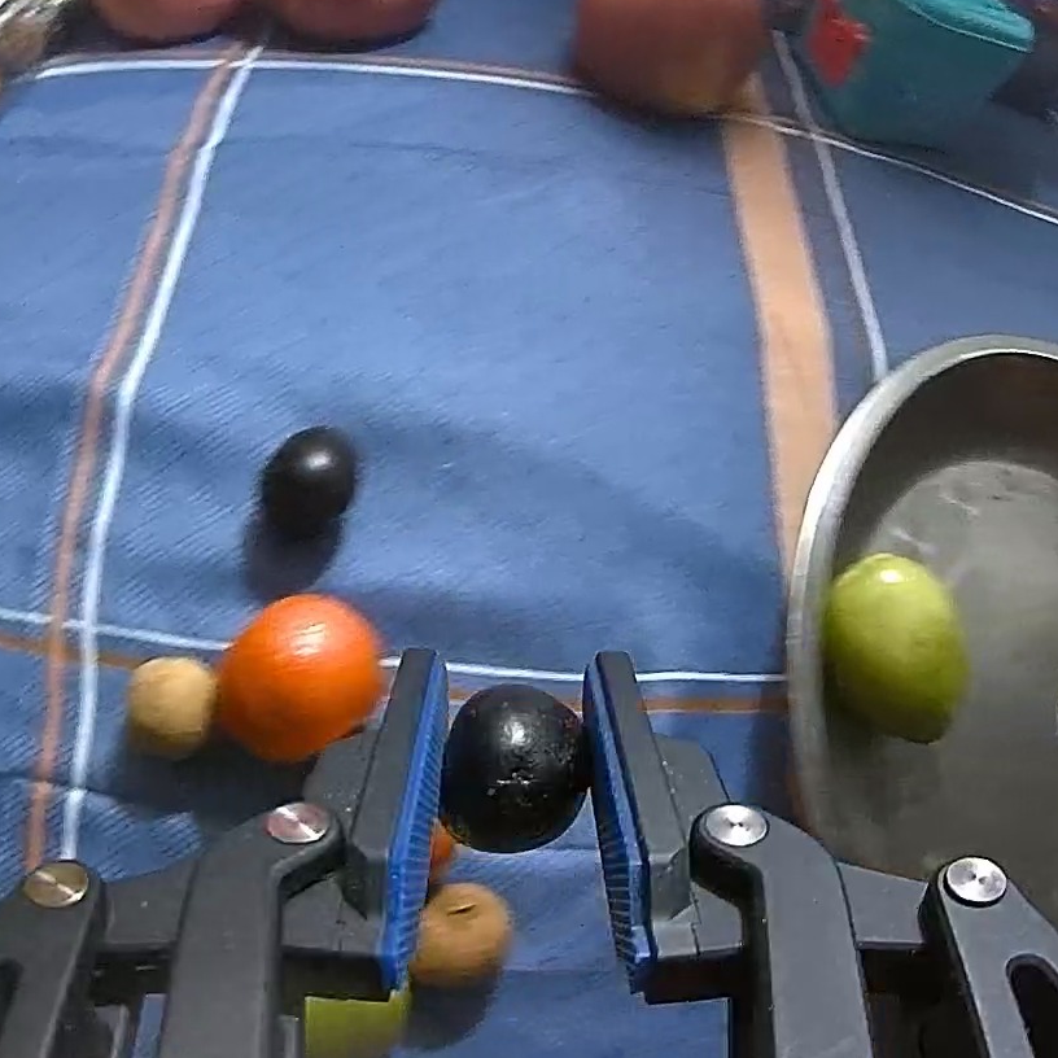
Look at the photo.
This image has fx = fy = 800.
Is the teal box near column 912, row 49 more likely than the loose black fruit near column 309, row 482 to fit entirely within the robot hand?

no

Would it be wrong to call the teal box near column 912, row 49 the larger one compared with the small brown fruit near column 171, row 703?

no

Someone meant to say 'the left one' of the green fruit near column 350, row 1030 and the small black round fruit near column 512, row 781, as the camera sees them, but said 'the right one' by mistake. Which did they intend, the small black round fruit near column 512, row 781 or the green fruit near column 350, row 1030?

the green fruit

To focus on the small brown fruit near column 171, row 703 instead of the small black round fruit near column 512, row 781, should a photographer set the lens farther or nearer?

farther

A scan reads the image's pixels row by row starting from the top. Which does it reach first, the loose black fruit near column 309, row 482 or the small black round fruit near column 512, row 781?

the loose black fruit

